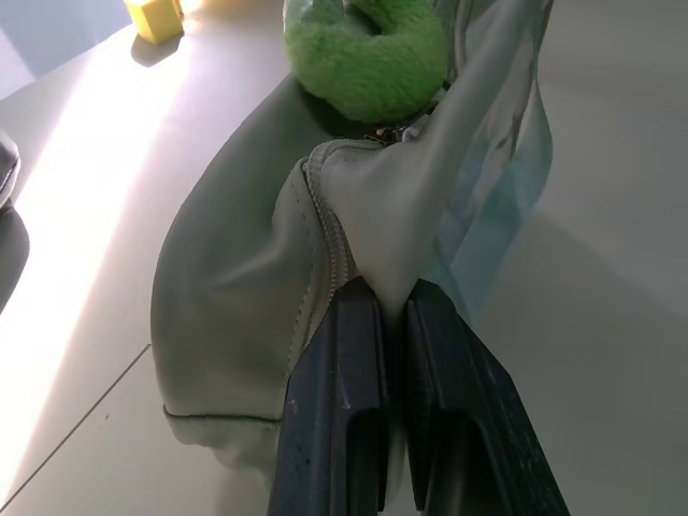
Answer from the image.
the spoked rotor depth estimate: Not found.
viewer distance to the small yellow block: 49.2 cm.
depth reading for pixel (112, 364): 24.3 cm.
